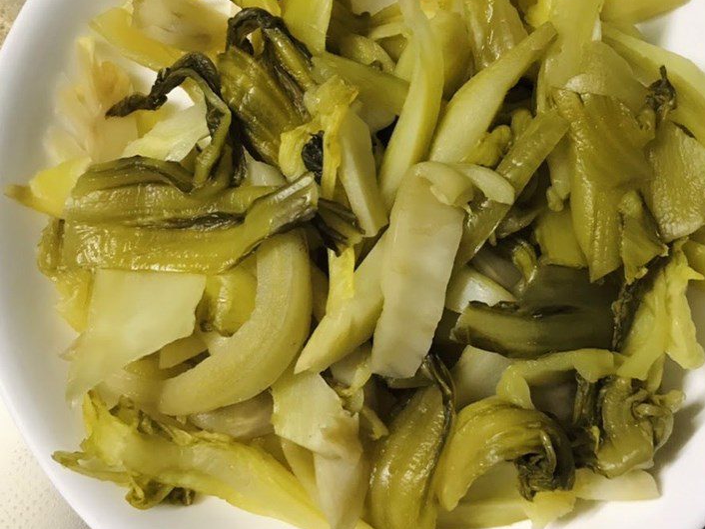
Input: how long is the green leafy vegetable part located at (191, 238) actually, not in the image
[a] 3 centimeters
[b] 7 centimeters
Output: [b]
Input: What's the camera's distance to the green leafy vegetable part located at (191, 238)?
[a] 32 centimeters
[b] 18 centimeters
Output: [a]
